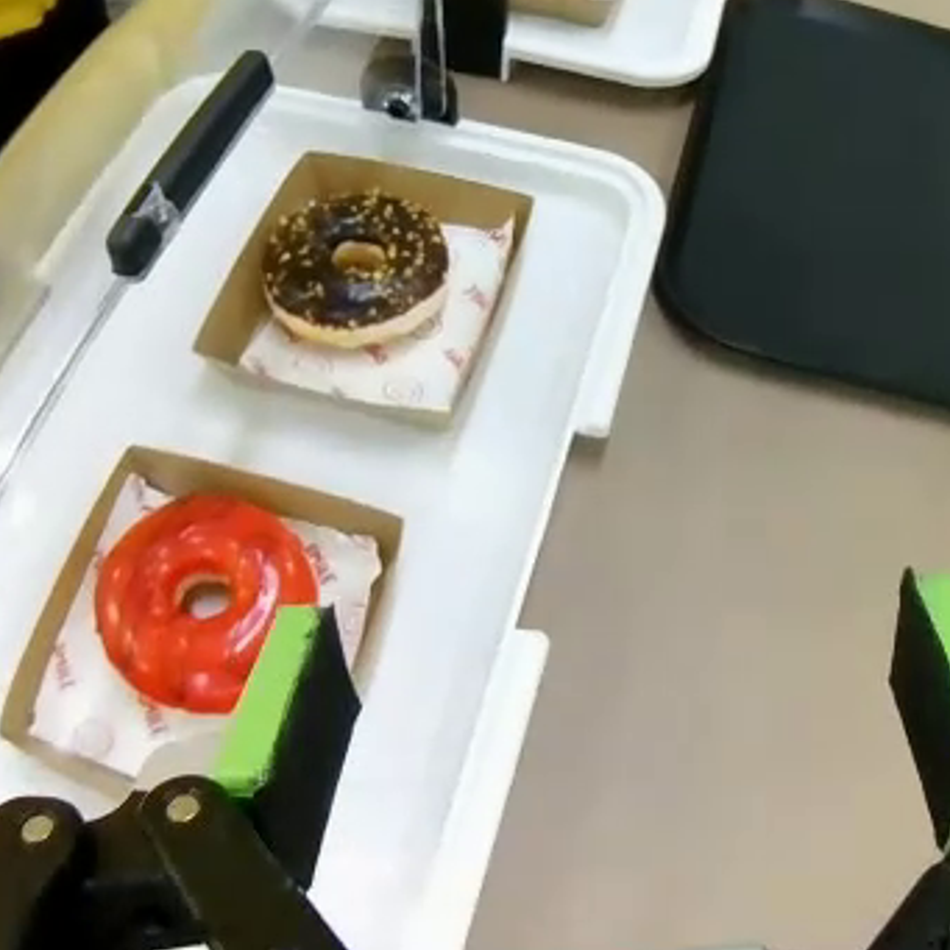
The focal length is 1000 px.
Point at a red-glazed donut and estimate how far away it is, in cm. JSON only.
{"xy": [188, 658], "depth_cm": 36.2}
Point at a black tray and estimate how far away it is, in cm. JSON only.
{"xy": [881, 232], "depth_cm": 57.7}
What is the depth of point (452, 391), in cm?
47.9
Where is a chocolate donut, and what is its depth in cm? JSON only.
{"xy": [360, 260], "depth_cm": 49.3}
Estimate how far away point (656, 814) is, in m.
0.374
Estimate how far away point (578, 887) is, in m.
0.354
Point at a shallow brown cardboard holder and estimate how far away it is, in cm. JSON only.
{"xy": [174, 475], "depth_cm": 42.0}
